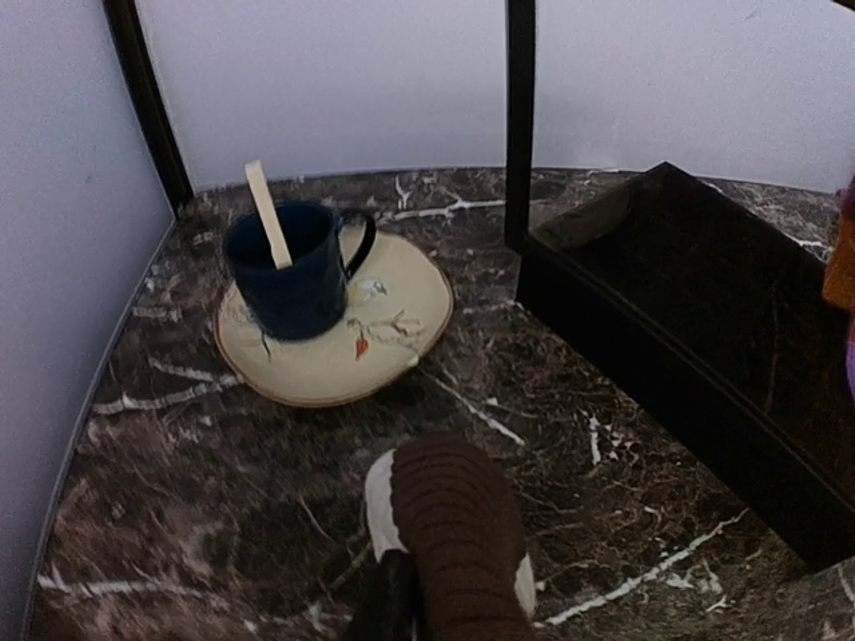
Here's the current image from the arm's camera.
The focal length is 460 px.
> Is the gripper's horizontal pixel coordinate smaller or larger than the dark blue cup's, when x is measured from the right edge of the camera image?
smaller
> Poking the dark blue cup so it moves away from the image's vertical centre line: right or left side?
right
